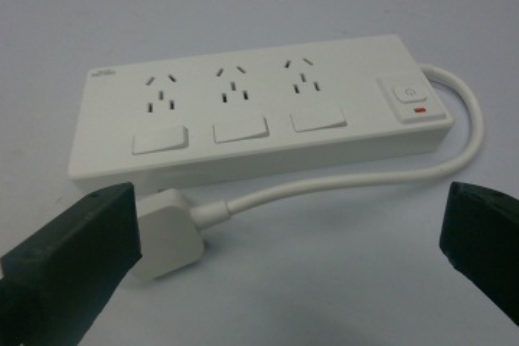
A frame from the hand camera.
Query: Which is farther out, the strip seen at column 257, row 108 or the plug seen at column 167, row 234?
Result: The strip
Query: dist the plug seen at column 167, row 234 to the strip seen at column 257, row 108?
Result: Approx. 8.8 cm
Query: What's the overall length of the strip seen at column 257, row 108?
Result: Approx. 21.1 cm
